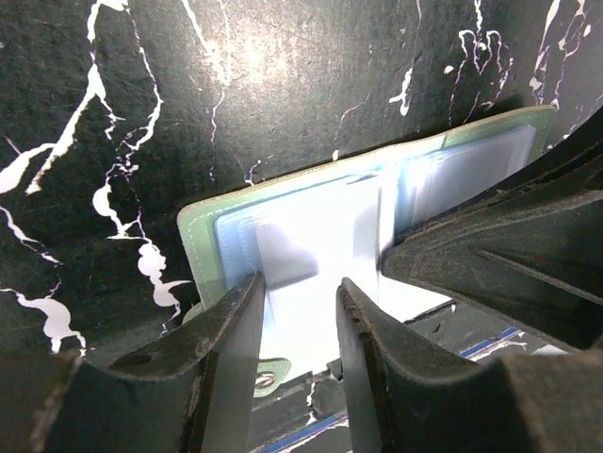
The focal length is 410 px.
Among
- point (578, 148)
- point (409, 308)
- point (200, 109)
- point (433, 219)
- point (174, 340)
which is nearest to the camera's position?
point (174, 340)

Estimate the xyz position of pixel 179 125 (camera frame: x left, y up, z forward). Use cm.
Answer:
(3.3, 2.7, 11.1)

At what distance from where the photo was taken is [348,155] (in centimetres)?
14.1

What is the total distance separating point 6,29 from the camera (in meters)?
0.084

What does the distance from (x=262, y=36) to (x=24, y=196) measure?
0.244 feet

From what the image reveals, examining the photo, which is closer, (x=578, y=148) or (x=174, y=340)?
(x=174, y=340)

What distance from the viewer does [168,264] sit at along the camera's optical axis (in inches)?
5.30

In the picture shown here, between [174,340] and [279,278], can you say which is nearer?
[174,340]

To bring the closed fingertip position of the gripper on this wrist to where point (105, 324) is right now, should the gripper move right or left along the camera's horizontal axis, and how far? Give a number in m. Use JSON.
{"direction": "left", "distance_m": 0.064}

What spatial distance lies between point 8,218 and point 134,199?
31mm

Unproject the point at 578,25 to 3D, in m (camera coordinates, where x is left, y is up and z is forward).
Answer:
(-0.110, 0.080, 0.160)

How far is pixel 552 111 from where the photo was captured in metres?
0.180

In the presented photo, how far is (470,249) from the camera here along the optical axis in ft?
0.490

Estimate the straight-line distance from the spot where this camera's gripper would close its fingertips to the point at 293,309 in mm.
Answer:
24

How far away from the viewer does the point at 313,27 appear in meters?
0.113

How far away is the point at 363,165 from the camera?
146 mm

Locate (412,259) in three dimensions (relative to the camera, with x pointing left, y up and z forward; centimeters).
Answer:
(-4.3, -1.3, 15.9)

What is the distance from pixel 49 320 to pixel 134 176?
5.5 cm

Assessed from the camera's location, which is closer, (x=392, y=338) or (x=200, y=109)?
(x=392, y=338)

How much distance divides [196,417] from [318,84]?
9.8 cm

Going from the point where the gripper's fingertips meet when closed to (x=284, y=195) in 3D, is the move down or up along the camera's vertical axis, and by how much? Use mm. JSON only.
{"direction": "up", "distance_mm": 29}

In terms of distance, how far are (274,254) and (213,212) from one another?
3.0cm

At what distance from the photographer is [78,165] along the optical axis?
10.5 cm

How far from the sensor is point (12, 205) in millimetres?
103

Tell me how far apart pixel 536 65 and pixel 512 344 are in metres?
0.238

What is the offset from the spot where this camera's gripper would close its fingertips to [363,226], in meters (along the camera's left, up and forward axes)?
(-0.026, 0.019, 0.008)

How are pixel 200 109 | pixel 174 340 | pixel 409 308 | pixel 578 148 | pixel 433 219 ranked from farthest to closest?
pixel 409 308 > pixel 433 219 > pixel 578 148 > pixel 200 109 > pixel 174 340
